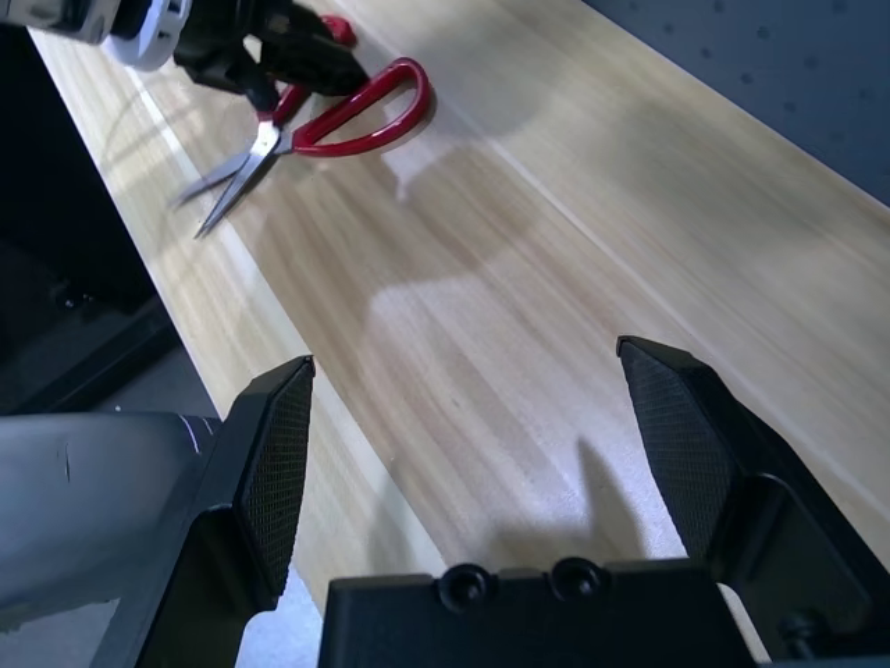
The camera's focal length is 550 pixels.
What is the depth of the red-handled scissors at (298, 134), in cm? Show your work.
Real size ≈ 15.7 cm
Edges: (179, 193), (425, 72)
Apparent size = √((425 - 179)² + (193 - 72)²) = 274 px
Distance = focal length · real size / apparent size = 550 · 15.7 / 274 = 31.5 cm
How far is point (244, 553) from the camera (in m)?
0.09
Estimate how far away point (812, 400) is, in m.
0.21
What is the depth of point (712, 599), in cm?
6.1
